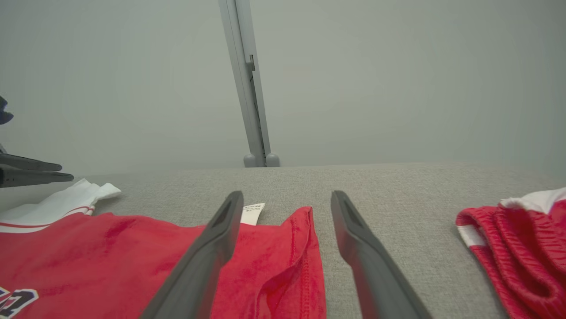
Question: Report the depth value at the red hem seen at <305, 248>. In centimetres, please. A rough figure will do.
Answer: 16

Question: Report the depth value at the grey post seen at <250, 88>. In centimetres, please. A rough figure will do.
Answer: 57

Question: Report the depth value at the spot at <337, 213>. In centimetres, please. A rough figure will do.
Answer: 9

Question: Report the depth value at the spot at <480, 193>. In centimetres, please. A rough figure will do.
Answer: 23

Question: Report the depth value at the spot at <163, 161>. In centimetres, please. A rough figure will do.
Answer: 71

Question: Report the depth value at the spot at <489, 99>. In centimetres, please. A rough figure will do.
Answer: 49

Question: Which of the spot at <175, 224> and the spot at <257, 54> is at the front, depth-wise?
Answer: spot at <175, 224>

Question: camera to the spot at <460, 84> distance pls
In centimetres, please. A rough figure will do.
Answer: 49

